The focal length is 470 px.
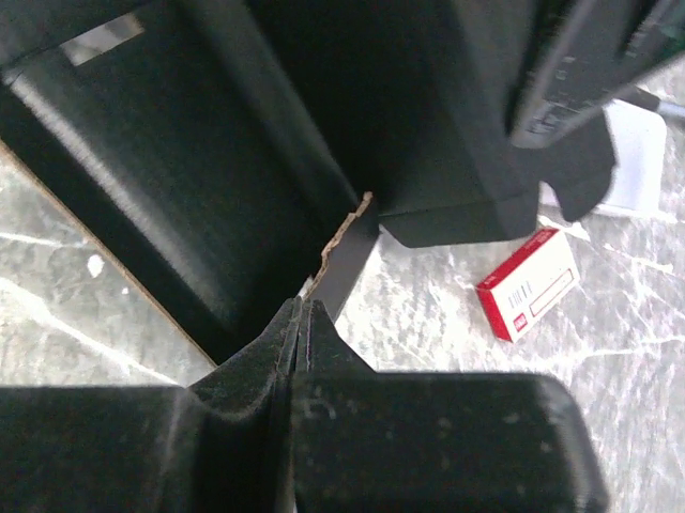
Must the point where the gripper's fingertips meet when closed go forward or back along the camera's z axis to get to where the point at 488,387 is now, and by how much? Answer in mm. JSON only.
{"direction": "back", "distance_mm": 115}

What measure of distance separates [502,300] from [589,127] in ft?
0.428

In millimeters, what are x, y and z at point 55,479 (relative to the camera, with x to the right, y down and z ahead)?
(-19, 14, 29)

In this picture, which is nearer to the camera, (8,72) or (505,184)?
(8,72)

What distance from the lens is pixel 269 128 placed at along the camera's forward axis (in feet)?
0.612

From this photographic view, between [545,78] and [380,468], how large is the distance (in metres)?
0.144

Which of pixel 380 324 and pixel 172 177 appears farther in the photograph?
pixel 380 324

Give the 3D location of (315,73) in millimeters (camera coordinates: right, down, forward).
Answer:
(-11, -69, 174)

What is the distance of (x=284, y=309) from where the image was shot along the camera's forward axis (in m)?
0.132

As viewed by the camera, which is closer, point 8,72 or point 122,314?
point 8,72

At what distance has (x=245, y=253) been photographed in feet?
0.606

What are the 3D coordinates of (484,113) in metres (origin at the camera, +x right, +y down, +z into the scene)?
(0.047, -0.048, 0.157)

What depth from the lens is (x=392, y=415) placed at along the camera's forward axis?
0.107 ft

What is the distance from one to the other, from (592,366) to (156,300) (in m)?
0.312

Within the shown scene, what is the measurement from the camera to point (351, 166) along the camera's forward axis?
0.659 feet

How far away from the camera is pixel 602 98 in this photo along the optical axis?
148 millimetres

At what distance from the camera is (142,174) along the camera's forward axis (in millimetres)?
159

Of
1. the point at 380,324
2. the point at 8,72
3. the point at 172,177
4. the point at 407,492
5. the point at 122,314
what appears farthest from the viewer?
the point at 380,324

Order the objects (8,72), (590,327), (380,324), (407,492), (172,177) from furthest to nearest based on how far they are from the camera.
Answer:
1. (590,327)
2. (380,324)
3. (172,177)
4. (8,72)
5. (407,492)

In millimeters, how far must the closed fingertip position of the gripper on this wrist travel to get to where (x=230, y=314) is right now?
46

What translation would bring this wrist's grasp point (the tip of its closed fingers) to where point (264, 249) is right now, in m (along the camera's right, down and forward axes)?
(-0.020, -0.021, 0.041)

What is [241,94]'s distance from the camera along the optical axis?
17.9 cm

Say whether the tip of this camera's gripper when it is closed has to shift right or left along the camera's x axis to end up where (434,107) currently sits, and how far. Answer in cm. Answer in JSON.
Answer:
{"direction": "right", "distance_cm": 4.4}

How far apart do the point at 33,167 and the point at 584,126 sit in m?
0.181

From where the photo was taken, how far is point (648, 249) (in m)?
0.367

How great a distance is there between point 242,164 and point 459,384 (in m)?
0.161

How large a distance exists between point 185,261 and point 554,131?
136mm
